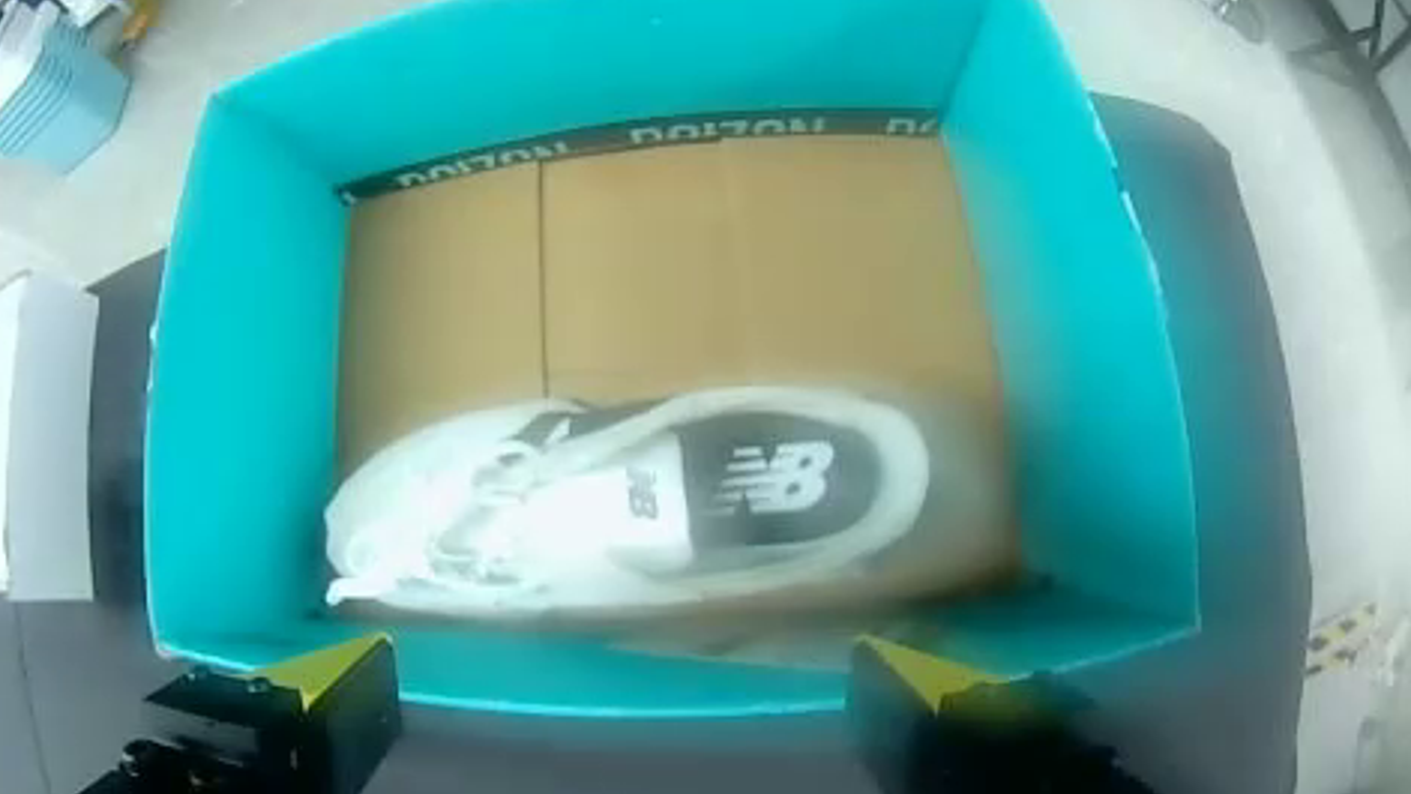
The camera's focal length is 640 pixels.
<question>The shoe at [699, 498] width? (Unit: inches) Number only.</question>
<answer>3.0</answer>
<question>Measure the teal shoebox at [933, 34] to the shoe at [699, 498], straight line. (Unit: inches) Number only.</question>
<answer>10.0</answer>
